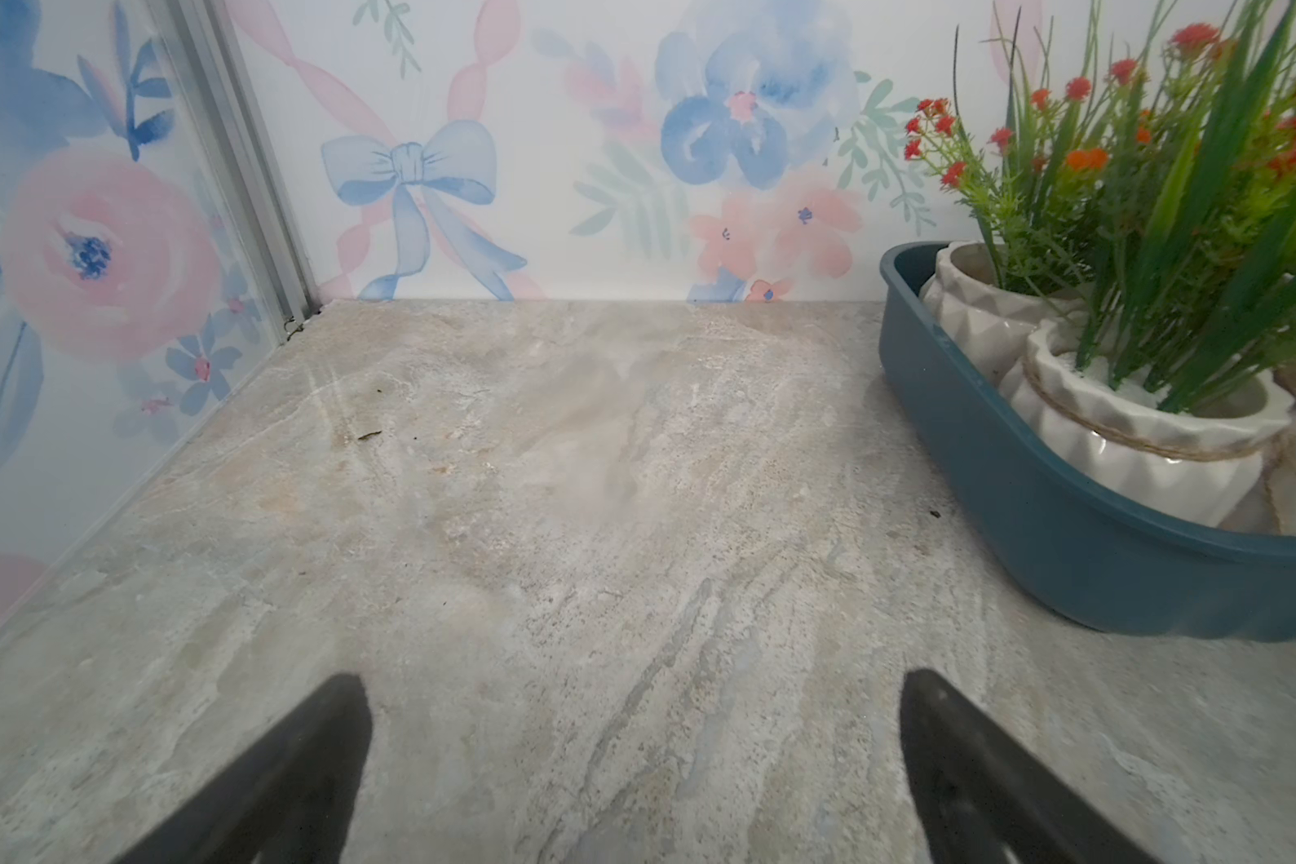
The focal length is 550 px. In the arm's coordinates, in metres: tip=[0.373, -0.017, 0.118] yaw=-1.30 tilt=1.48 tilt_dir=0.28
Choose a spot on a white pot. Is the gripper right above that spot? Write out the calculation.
White pot: pixel (1196, 491)
Going straight down, the gripper lands: below the picture
Offset right in the picture ≈ 0.212 m
Offset up in the picture ≈ 0.101 m
Picture right, in the arm's axes = (cos(yaw), sin(yaw)) = (cos(-1.30), sin(-1.30)) = (0.267, -0.964)
Picture up, in the arm's axes = (-sin(yaw), cos(yaw)) = (0.964, 0.267)
Move = offset right × picture right + offset up × picture up = 0.212 × (0.267, -0.964) + 0.101 × (0.964, 0.267) = (0.154, -0.177) m
Goal = tip + move = (0.373, -0.017) + (0.154, -0.177) = (0.527, -0.194) m
Length of the move = √(0.154² + (-0.177)²) = 0.235 m
Lined up (within 0.02 m)? 0.235 ≥ 0.02, so no
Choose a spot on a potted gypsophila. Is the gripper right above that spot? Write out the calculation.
Potted gypsophila: pixel (1212, 188)
Going straight down, the gripper lands: below the picture
Offset right in the picture ≈ 0.198 m
Offset up in the picture ≈ 0.138 m
Picture right, in the arm's axes = (cos(yaw), sin(yaw)) = (cos(-1.30), sin(-1.30)) = (0.267, -0.964)
Picture up, in the arm's axes = (-sin(yaw), cos(yaw)) = (0.964, 0.267)
Move = offset right × picture right + offset up × picture up = 0.198 × (0.267, -0.964) + 0.138 × (0.964, 0.267) = (0.186, -0.154) m
Goal = tip + move = (0.373, -0.017) + (0.186, -0.154) = (0.559, -0.171) m
Length of the move = √(0.186² + (-0.154)²) = 0.241 m
Lined up (within 0.02 m)? 0.241 ≥ 0.02, so no
